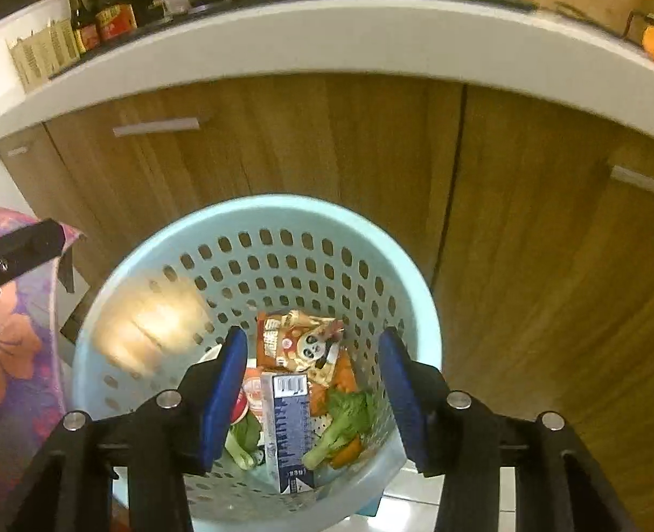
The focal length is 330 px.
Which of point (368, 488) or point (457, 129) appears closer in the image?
point (368, 488)

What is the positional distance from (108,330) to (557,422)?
0.297 metres

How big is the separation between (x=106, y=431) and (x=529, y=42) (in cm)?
26.4

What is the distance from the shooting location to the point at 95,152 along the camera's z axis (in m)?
0.372

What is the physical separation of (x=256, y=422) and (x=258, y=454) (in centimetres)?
4.3

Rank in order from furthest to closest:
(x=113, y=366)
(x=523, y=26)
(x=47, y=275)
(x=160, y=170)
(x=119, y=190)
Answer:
(x=119, y=190) → (x=160, y=170) → (x=113, y=366) → (x=47, y=275) → (x=523, y=26)

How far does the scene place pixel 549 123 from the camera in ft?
0.605

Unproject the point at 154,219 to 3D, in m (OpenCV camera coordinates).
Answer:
(-0.259, -0.069, 0.449)

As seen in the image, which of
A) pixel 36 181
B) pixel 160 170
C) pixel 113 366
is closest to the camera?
pixel 113 366

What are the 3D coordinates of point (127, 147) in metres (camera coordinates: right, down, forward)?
(-0.252, -0.148, 0.347)

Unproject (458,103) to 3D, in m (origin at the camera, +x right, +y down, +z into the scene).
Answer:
(0.096, -0.115, 0.205)

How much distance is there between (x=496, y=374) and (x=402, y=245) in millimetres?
308

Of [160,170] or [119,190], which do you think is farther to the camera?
[119,190]

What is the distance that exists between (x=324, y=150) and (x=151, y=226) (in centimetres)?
33.3

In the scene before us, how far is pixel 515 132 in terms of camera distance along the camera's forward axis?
20.3cm

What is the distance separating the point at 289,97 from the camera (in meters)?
0.243

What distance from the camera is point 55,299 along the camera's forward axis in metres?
0.192

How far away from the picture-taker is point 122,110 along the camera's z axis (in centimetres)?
29.7

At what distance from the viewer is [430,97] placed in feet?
0.686

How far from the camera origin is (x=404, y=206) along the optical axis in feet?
0.962

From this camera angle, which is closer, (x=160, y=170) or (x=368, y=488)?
(x=368, y=488)

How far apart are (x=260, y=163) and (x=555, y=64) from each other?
0.878ft

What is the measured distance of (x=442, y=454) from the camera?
6.8cm
